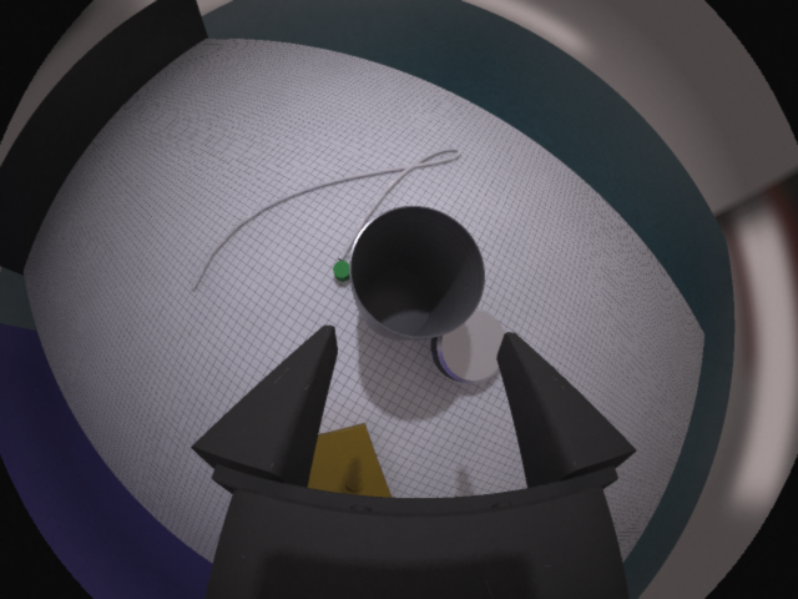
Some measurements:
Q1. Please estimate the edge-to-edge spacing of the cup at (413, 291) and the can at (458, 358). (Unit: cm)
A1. 0.9

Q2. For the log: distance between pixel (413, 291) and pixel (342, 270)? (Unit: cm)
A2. 8.7

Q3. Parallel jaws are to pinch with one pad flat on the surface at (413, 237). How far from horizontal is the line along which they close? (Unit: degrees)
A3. 2

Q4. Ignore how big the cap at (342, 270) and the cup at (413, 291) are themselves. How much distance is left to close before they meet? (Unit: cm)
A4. 1.8

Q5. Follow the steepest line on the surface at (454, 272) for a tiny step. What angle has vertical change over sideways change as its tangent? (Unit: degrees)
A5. 88

